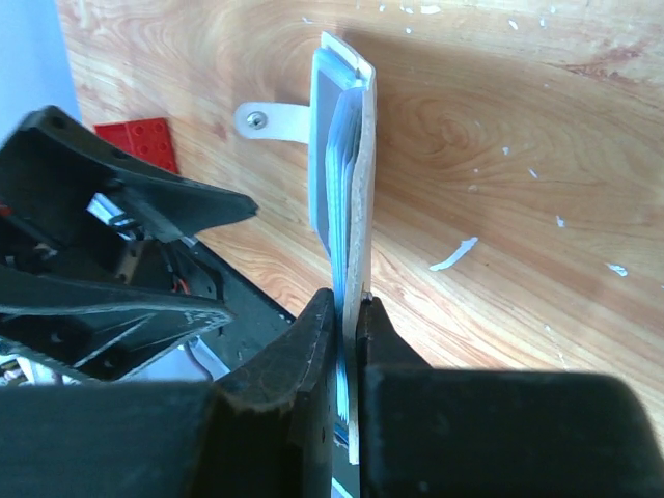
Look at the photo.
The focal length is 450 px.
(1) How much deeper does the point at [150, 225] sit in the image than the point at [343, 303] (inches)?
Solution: 6.5
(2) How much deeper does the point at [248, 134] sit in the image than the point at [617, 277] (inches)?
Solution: 6.0
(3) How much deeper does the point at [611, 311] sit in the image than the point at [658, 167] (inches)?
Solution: 1.0
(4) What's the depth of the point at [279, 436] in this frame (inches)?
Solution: 2.3
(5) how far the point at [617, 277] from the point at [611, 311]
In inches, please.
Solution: 0.6
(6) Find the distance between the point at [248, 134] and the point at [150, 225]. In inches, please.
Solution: 3.4
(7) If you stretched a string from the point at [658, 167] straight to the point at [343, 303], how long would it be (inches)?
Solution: 4.3
